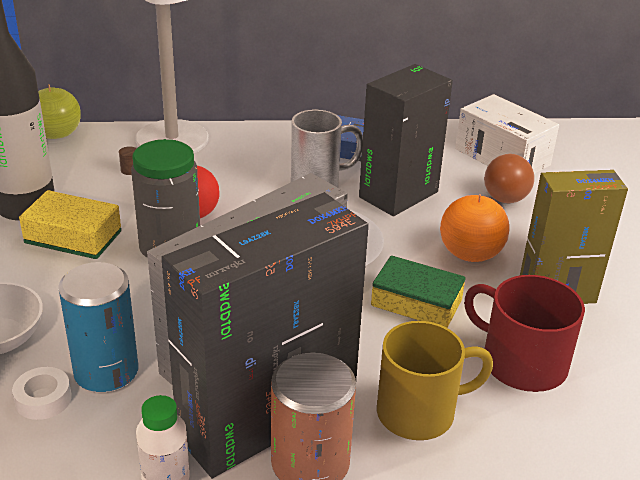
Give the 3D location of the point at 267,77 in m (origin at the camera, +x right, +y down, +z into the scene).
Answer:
(-0.098, -0.303, 1.671)

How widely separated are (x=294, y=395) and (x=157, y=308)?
7.39 inches

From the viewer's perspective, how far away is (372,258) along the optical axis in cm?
108.2

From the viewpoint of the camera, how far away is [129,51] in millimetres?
1620

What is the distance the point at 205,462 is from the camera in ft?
2.702

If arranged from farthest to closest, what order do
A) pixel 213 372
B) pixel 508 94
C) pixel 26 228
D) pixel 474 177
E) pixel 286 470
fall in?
pixel 508 94 → pixel 474 177 → pixel 26 228 → pixel 286 470 → pixel 213 372

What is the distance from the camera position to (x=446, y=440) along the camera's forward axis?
0.874 m

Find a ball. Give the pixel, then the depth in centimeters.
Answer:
(509,178), 118.0 centimeters

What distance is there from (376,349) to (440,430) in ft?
0.442

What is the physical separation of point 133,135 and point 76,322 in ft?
1.785

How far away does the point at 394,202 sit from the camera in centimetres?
117.4

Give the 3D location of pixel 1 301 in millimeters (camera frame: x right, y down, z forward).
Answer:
(-353, 68, 996)

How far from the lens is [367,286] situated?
1.066m

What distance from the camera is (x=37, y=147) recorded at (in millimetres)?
1113

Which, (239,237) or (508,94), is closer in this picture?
(239,237)

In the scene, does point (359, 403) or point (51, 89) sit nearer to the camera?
point (359, 403)

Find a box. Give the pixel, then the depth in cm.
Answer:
[404, 138], 112.4 cm

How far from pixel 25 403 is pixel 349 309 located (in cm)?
32.8

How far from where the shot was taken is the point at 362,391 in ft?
3.032
